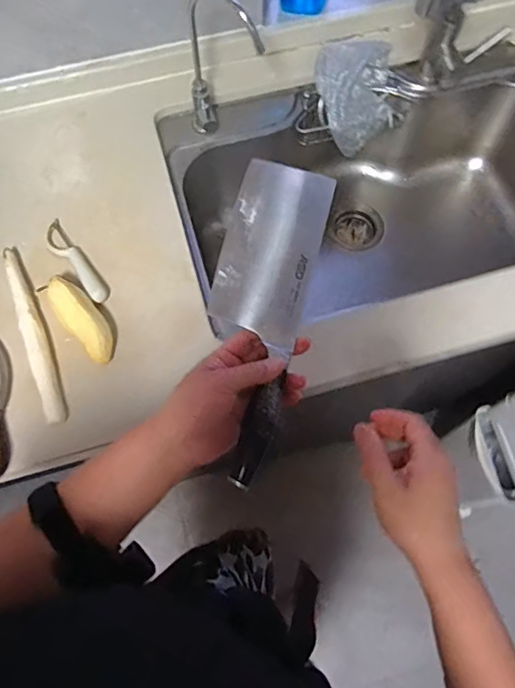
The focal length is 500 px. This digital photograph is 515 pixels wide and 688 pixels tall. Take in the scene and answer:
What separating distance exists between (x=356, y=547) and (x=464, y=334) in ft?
2.609

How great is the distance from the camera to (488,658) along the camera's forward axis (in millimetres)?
342

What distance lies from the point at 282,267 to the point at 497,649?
13.18 inches

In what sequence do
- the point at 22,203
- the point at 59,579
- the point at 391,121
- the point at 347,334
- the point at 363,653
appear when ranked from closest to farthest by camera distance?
the point at 59,579, the point at 347,334, the point at 22,203, the point at 391,121, the point at 363,653

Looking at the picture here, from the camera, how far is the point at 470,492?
48.39 inches

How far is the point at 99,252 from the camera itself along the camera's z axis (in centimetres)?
74.5

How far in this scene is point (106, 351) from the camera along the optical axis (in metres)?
0.654

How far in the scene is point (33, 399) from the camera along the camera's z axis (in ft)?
2.092

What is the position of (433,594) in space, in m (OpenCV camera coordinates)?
(0.129, 0.184, 0.370)

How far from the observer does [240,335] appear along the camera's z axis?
462mm

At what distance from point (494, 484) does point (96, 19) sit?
1.098 m

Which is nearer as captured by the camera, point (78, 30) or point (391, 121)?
point (78, 30)

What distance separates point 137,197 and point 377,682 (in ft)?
3.635

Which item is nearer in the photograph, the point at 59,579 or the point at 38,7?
the point at 59,579

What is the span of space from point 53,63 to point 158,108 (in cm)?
17.8

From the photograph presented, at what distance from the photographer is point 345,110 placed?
851mm

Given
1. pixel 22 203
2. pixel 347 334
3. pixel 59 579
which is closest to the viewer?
pixel 59 579

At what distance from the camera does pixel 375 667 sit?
1117 mm

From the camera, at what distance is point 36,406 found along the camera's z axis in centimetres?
63.6

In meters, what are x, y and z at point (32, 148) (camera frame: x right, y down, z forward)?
(-0.360, -0.311, 0.804)

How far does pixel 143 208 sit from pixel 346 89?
0.395 m

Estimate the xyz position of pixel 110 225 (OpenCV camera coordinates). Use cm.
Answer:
(-22.0, -17.8, 75.6)
